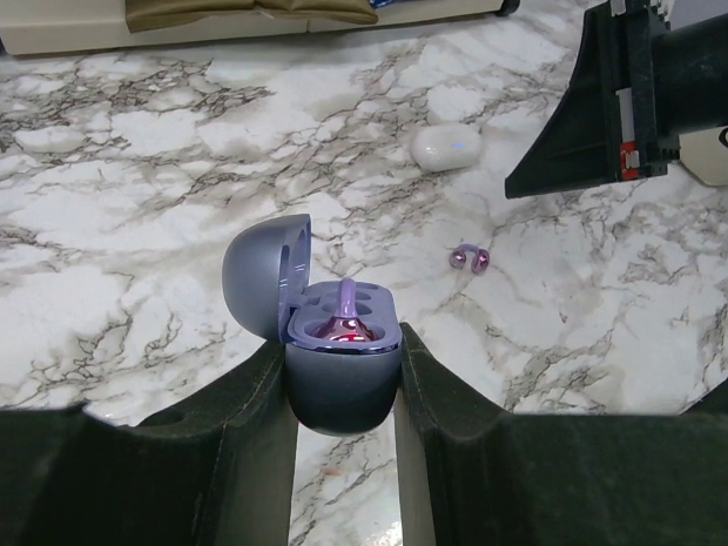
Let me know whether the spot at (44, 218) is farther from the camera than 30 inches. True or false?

False

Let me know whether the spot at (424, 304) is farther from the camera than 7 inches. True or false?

True

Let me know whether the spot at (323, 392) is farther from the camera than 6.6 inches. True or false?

False

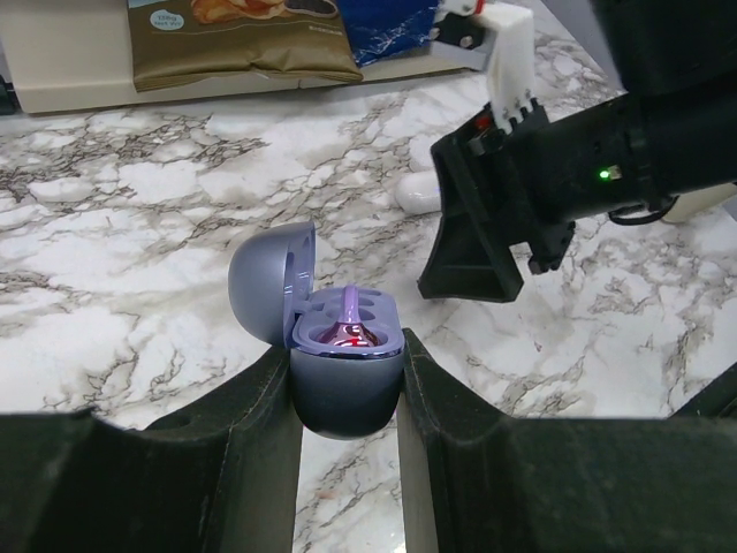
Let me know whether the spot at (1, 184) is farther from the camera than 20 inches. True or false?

False

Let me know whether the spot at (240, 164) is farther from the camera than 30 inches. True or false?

False

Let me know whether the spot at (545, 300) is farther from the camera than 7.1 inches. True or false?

True

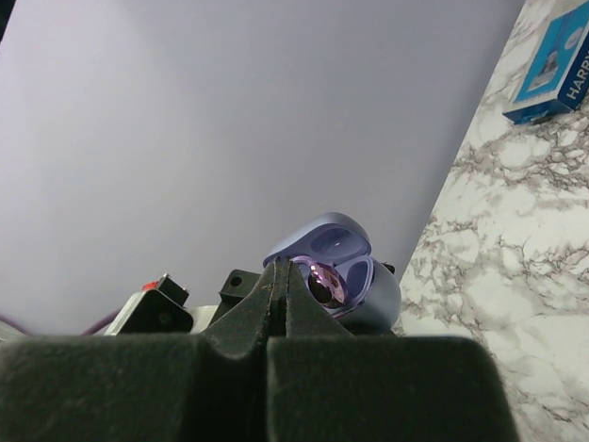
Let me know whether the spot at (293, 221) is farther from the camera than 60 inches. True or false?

False

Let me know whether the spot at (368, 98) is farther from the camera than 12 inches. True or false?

True

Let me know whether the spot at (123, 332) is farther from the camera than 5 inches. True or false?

True

